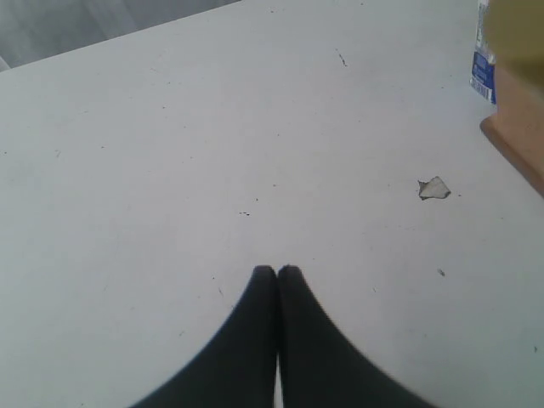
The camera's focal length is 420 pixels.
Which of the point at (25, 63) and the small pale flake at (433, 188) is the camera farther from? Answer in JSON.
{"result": "point at (25, 63)"}
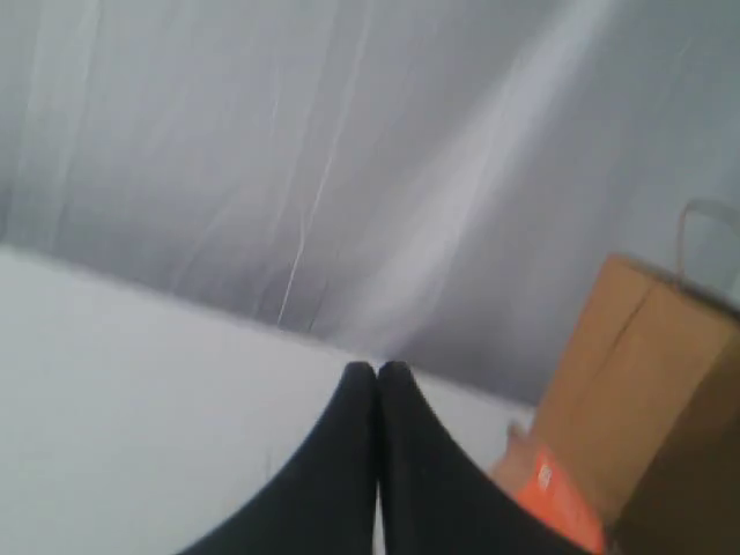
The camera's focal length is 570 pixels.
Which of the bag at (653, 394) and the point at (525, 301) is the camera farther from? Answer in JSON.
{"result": "point at (525, 301)"}
